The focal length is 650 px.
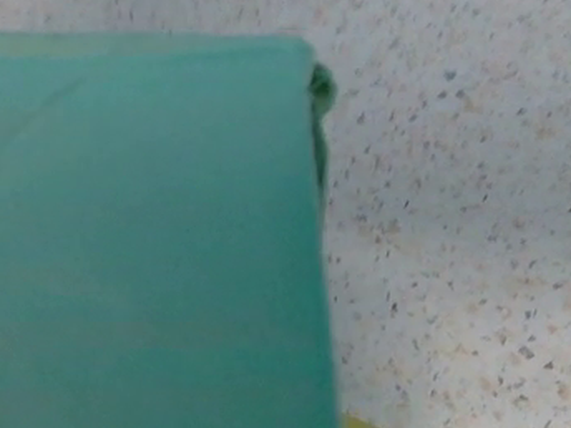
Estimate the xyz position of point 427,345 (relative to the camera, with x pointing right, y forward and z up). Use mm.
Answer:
(48, 231, -45)

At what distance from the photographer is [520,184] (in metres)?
0.24

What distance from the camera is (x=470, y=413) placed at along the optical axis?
0.22 m

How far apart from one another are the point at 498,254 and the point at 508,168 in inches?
1.28

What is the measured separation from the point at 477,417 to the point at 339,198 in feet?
0.29

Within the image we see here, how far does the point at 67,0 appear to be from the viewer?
0.950 feet

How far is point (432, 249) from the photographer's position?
239mm

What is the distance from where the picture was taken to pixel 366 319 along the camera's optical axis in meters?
0.23

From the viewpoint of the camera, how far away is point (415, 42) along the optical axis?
0.26 meters

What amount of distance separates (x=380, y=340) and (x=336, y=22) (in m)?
0.13

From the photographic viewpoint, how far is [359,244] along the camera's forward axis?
24.3 centimetres

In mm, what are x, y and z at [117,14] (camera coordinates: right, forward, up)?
(-76, 284, 90)

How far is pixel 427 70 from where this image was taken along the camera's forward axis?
0.26 meters

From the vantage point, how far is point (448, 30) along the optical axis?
262 millimetres

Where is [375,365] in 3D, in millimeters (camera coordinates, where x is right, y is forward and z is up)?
(31, 231, -52)
